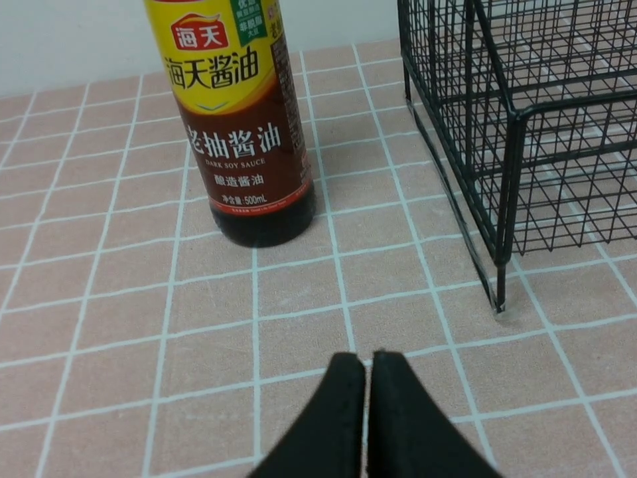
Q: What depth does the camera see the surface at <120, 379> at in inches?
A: 12.6 inches, roughly.
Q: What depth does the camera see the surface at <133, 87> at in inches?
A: 22.7 inches, roughly.
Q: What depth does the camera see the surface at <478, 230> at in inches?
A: 14.5 inches, roughly.
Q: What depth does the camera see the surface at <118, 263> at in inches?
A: 15.4 inches, roughly.
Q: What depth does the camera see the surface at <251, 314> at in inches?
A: 13.6 inches, roughly.
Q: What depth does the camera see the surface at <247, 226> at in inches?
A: 14.6 inches, roughly.
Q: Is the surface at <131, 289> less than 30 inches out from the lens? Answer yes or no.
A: Yes.
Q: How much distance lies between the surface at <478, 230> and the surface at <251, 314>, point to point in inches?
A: 5.8 inches
